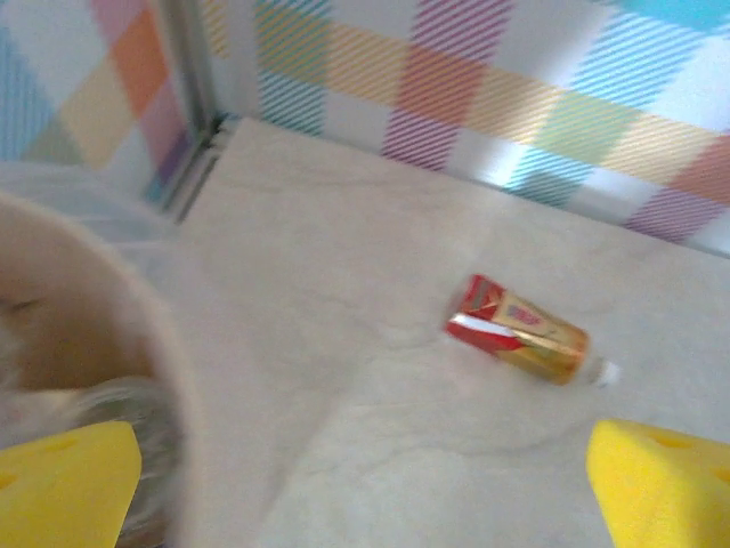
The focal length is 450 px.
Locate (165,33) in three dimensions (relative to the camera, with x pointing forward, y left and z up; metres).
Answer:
(0.500, 0.217, 0.272)

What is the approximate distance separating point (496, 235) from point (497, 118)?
0.145 m

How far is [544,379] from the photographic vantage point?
1.552ft

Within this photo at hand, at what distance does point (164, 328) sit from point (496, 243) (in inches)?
18.93

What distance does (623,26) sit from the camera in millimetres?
412

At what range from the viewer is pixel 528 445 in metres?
0.461

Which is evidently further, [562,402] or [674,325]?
[674,325]

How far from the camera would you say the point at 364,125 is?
58.8 centimetres

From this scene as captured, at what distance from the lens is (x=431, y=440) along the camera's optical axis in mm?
451

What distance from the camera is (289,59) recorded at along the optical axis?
53.3cm

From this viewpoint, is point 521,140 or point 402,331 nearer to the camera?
point 402,331

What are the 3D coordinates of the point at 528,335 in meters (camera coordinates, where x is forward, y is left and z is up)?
(0.449, -0.171, -0.060)

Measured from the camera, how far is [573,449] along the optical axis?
46.5cm

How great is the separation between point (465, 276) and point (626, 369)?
212 millimetres

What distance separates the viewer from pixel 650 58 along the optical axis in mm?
429

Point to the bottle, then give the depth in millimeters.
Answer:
[519, 331], 449 millimeters

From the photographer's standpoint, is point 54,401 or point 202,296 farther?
point 54,401

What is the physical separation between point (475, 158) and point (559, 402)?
1.042 feet
